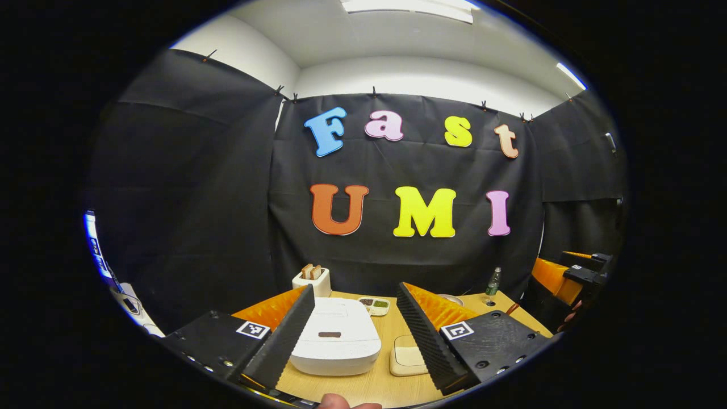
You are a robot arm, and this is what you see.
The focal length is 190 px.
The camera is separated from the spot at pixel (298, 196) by 990mm.
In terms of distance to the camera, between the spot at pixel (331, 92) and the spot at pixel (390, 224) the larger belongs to the spot at pixel (331, 92).
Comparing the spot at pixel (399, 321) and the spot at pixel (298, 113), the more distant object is the spot at pixel (298, 113).
